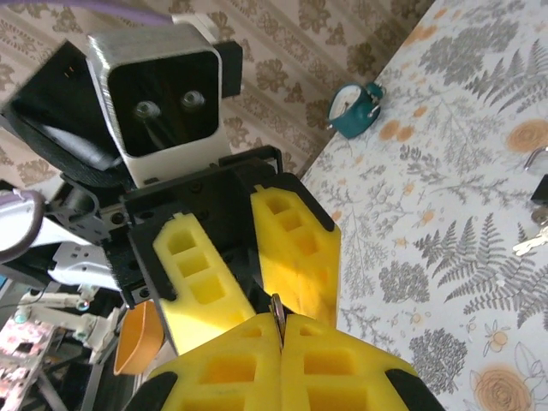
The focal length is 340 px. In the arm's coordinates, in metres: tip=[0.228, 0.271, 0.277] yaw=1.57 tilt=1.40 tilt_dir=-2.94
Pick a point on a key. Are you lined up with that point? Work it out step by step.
Key: at (524, 247)
Going straight down, the gripper lands: below the picture
Offset right in the picture ~ 0.042 m
Offset up in the picture ~ 0.154 m
Picture right, in the arm's axes = (cos(yaw), sin(yaw)) = (cos(1.57), sin(1.57)) = (0.001, 1.000)
Picture up, in the arm's axes = (-sin(yaw), cos(yaw)) = (-1.000, 0.001)
Move = offset right * picture right + offset up * picture up = 0.042 * (0.001, 1.000) + 0.154 * (-1.000, 0.001) = (-0.154, 0.042) m
Target = tip + move = (0.228, 0.271) + (-0.154, 0.042) = (0.074, 0.313) m
Length of the move = sqrt((-0.154)**2 + 0.042**2) = 0.160 m
Lined up (within 0.02 m)? 0.160 >= 0.02, so no
